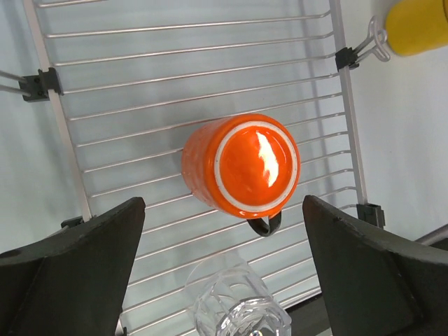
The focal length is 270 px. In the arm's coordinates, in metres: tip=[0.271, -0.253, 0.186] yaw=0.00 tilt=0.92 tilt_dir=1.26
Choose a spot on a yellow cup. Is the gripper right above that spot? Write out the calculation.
Yellow cup: at (416, 22)
Where the gripper would land: (167, 182)
Offset right in the image ≈ 0.325 m
Offset up in the image ≈ 0.210 m
Image right, in the arm's axes = (cos(yaw), sin(yaw)) = (cos(0.00), sin(0.00)) = (1.000, 0.000)
Image up, in the arm's axes = (-sin(yaw), cos(yaw)) = (0.000, 1.000)
Move = offset right · image right + offset up · image up = 0.325 · (1.000, 0.000) + 0.210 · (0.000, 1.000) = (0.325, 0.210) m
Goal = tip + move = (0.271, -0.253) + (0.325, 0.210) = (0.596, -0.043) m
Distance to move = √(0.325² + 0.210²) = 0.387 m
Lined up (within 0.02 m)? 0.387 ≥ 0.02, so no
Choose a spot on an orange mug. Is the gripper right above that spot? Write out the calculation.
Orange mug: at (241, 159)
Where the gripper would land: (167, 182)
Offset right in the image ≈ 0.035 m
Offset up in the image ≈ 0.025 m
Image right, in the arm's axes = (cos(yaw), sin(yaw)) = (cos(0.00), sin(0.00)) = (1.000, 0.000)
Image up, in the arm's axes = (-sin(yaw), cos(yaw)) = (0.000, 1.000)
Move = offset right · image right + offset up · image up = 0.035 · (1.000, 0.000) + 0.025 · (0.000, 1.000) = (0.035, 0.025) m
Goal = tip + move = (0.271, -0.253) + (0.035, 0.025) = (0.306, -0.228) m
Distance to move = √(0.035² + 0.025²) = 0.043 m
Lined up (within 0.02 m)? 0.043 ≥ 0.02, so no
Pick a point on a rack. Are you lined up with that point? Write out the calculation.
Rack: at (142, 84)
Where the gripper would land: (167, 182)
Offset right in the image ≈ -0.027 m
Offset up in the image ≈ 0.109 m
Image right, in the arm's axes = (cos(yaw), sin(yaw)) = (cos(0.00), sin(0.00)) = (1.000, 0.000)
Image up, in the arm's axes = (-sin(yaw), cos(yaw)) = (0.000, 1.000)
Move = offset right · image right + offset up · image up = -0.027 · (1.000, 0.000) + 0.109 · (0.000, 1.000) = (-0.027, 0.109) m
Goal = tip + move = (0.271, -0.253) + (-0.027, 0.109) = (0.244, -0.144) m
Distance to move = √((-0.027)² + 0.109²) = 0.112 m
Lined up (within 0.02 m)? 0.112 ≥ 0.02, so no
